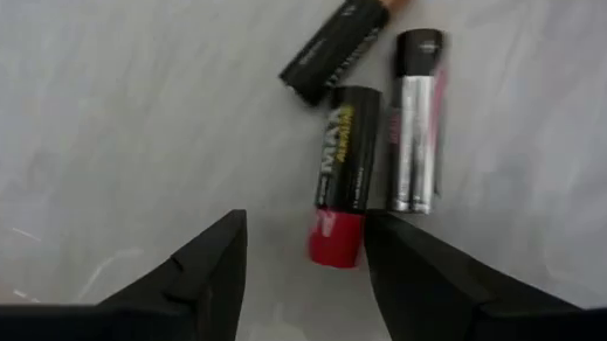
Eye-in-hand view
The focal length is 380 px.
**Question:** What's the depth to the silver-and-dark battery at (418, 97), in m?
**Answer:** approx. 0.098 metres

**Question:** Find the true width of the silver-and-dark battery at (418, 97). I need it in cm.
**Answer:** approx. 1.3 centimetres

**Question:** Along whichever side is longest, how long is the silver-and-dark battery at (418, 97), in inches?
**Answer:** approx. 1.9 inches

